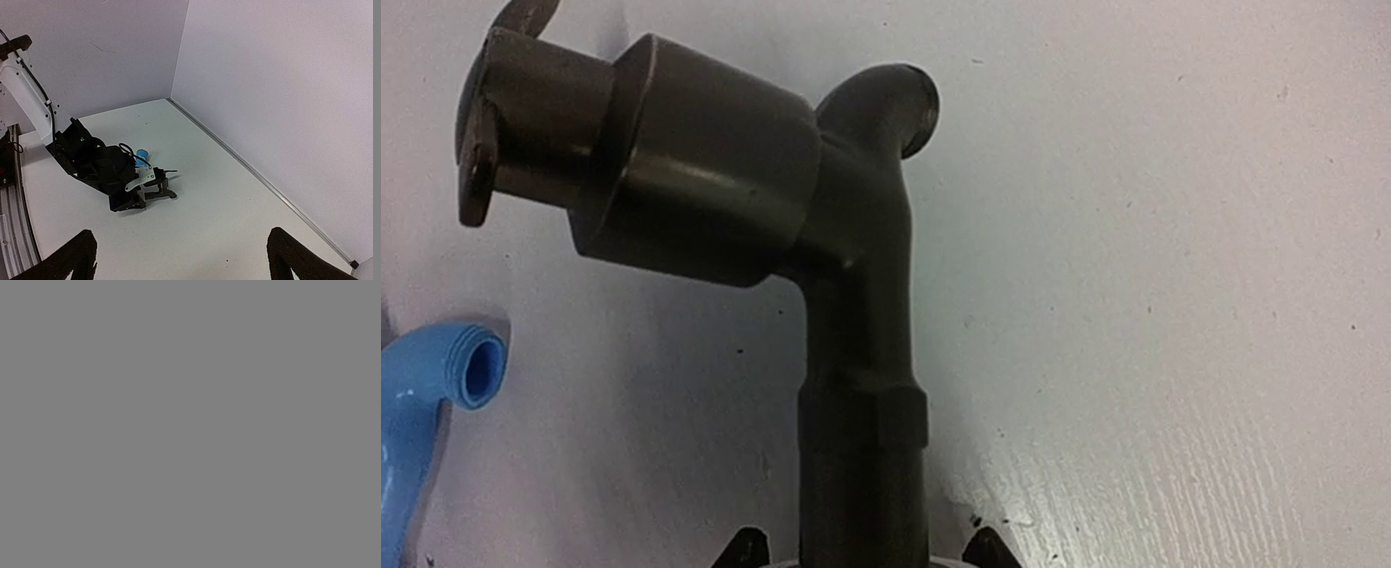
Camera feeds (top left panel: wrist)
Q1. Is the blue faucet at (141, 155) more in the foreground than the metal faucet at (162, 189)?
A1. Nope.

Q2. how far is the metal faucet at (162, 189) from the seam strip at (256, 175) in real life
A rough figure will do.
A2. Roughly 0.38 m.

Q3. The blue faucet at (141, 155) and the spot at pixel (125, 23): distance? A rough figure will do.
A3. Roughly 0.50 m.

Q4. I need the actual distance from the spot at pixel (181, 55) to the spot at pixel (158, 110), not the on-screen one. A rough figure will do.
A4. Roughly 0.29 m.

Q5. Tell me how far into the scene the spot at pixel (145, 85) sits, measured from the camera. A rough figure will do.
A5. Roughly 0.91 m.

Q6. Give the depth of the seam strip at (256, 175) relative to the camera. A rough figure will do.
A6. Roughly 0.71 m.

